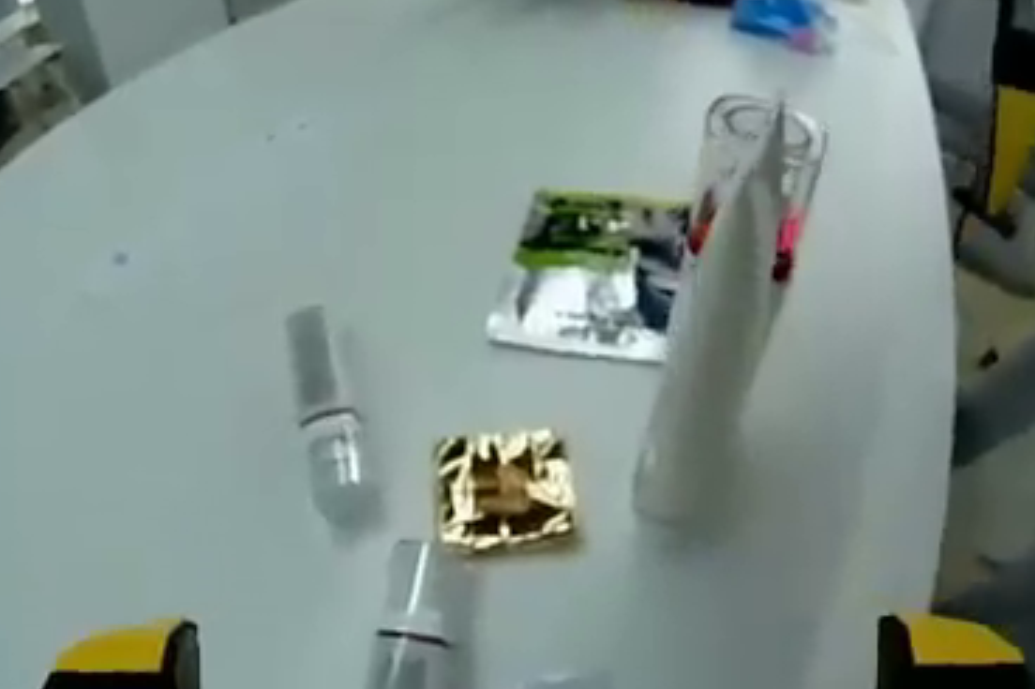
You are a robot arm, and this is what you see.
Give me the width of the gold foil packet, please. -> 6.1 cm
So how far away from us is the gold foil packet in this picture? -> 26.9 cm
